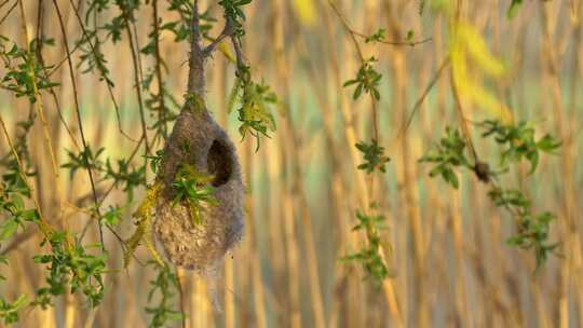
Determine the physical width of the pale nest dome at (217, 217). around 8 cm
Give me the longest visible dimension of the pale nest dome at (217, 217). around 16 cm
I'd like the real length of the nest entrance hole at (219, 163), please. around 5 cm
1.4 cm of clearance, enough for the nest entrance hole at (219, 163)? no
